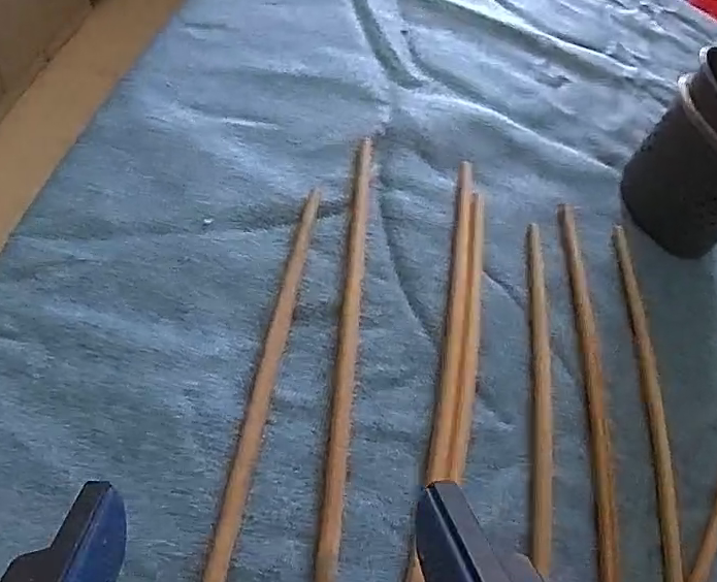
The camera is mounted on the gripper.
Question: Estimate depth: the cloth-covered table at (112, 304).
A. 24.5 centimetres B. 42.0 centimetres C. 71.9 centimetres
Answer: A

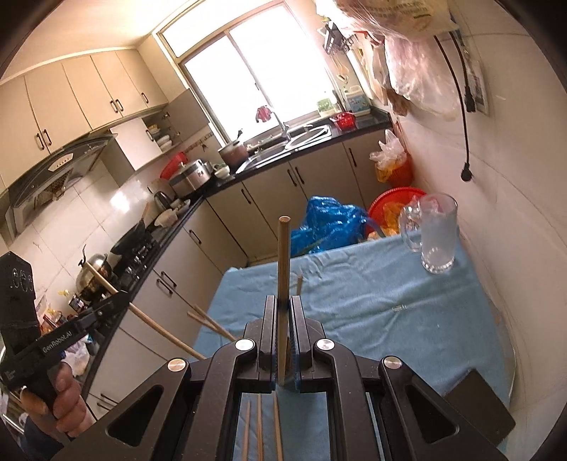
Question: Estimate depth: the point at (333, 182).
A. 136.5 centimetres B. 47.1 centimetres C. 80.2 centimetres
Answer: A

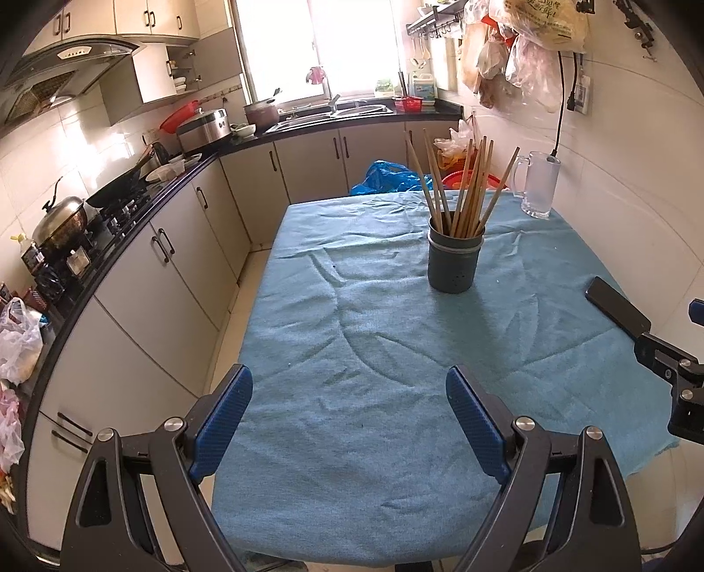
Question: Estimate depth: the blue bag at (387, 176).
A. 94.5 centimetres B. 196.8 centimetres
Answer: A

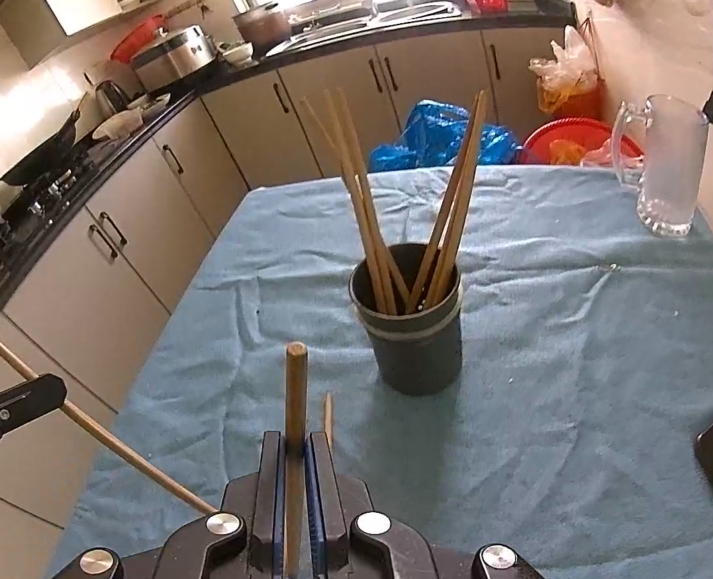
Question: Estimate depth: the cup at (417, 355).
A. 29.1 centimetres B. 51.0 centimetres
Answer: A

